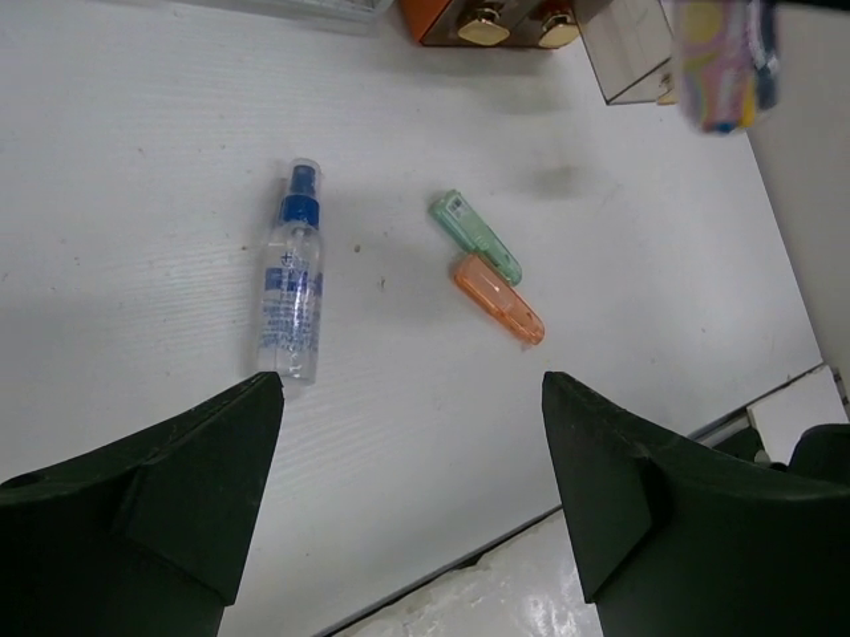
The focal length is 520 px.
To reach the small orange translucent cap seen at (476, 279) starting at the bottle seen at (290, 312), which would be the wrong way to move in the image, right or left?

left

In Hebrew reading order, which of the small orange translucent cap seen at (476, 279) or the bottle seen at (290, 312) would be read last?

the bottle

